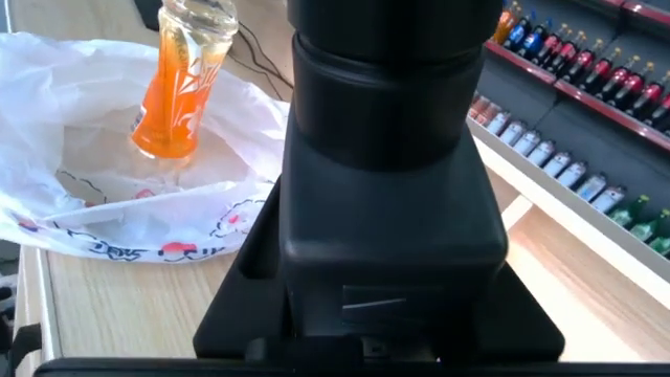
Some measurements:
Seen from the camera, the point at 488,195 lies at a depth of 2.7 in.
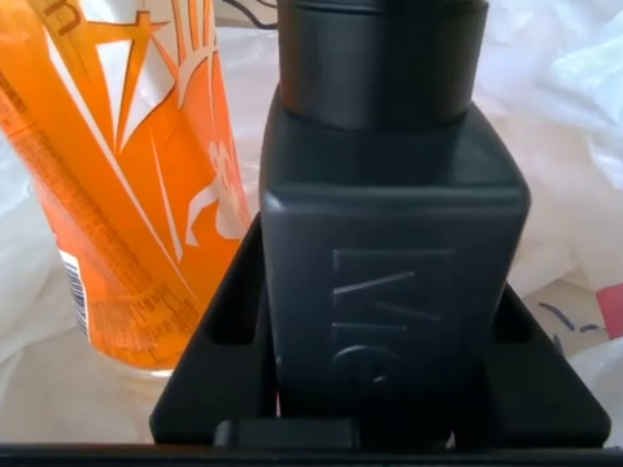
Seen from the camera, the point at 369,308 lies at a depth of 2.5 in.
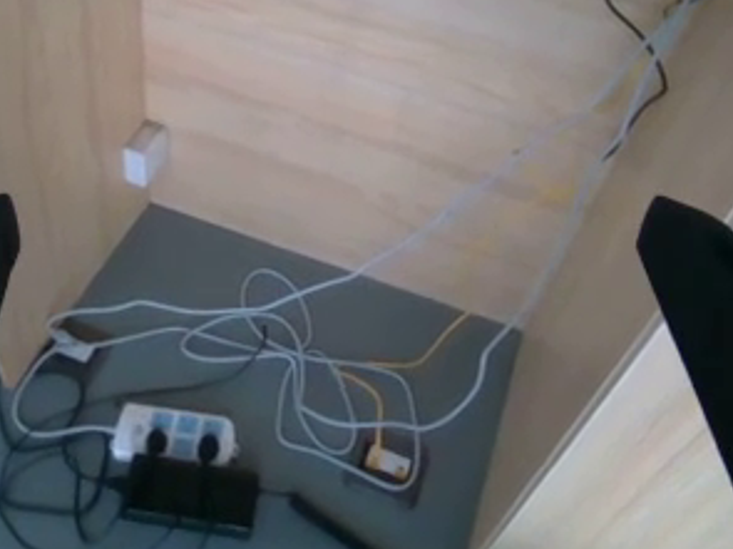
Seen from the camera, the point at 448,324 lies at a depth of 55.6 in.
